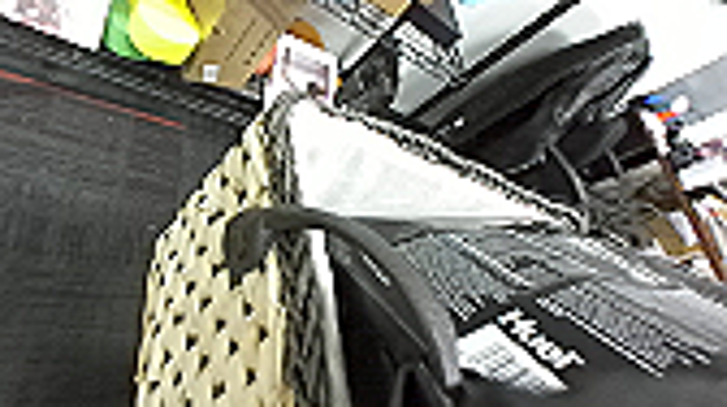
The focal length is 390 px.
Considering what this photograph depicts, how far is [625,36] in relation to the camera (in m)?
0.98

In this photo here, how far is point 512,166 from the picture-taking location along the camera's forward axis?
3.827 ft

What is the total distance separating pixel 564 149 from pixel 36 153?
1.31 meters

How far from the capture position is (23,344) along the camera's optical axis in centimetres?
68.7

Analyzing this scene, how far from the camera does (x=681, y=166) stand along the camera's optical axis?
1.66 m

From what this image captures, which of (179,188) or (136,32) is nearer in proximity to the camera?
(136,32)

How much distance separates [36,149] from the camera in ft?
2.65

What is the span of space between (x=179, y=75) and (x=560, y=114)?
38.52 inches

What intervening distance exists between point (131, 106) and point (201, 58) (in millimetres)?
300

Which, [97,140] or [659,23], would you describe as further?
[659,23]

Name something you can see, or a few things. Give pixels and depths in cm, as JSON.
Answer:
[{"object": "floor", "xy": [75, 218], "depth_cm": 81.2}]

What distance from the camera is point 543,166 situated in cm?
104.8

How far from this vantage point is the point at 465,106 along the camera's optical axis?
1227mm

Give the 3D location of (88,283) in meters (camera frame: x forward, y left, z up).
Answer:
(0.785, 0.549, -0.141)

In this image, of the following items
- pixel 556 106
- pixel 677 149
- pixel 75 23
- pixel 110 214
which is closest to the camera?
pixel 75 23

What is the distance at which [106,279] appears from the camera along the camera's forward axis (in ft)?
2.65

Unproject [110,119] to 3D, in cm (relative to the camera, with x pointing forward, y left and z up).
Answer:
(92.8, 59.7, 22.9)

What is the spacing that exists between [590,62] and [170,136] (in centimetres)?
110.7
